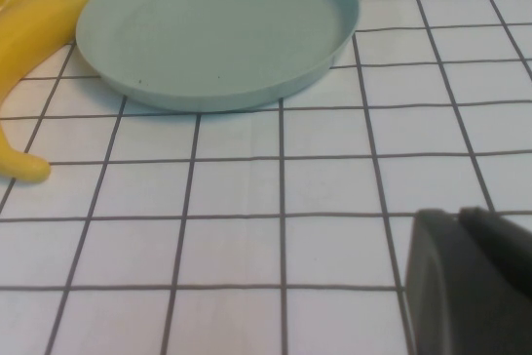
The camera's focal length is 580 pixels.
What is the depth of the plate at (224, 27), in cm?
37.2
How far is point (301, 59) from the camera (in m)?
0.370
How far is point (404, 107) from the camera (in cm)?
33.8
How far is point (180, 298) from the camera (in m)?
0.256
